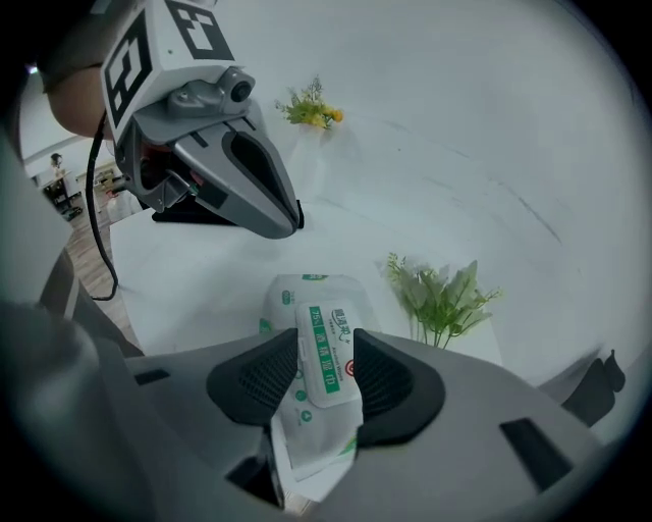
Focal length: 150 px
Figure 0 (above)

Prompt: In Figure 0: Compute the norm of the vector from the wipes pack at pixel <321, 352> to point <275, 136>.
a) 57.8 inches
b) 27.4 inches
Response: b) 27.4 inches

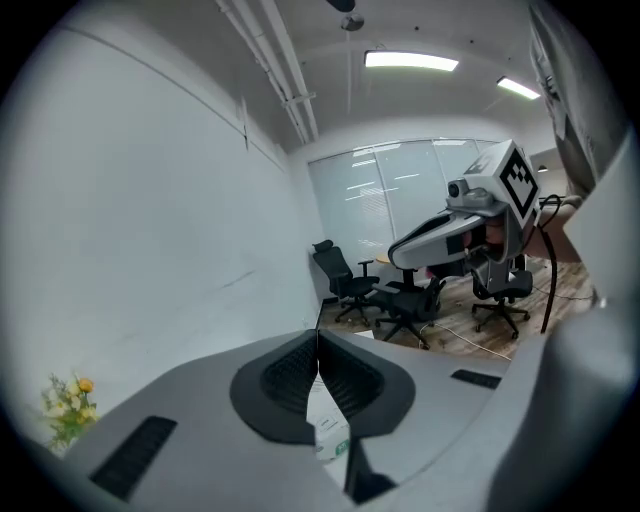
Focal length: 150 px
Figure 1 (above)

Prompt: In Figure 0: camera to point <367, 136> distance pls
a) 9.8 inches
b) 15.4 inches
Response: b) 15.4 inches

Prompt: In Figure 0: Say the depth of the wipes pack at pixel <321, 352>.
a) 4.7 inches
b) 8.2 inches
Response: a) 4.7 inches

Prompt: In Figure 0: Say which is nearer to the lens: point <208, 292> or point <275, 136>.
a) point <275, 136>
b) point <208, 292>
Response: b) point <208, 292>

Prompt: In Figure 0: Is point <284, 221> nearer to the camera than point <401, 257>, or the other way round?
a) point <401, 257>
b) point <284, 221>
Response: b) point <284, 221>

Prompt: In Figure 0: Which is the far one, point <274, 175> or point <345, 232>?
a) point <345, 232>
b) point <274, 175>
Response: a) point <345, 232>

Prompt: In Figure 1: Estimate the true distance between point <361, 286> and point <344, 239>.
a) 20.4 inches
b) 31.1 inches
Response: b) 31.1 inches

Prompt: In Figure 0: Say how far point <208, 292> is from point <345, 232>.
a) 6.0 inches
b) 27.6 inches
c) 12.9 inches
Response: c) 12.9 inches

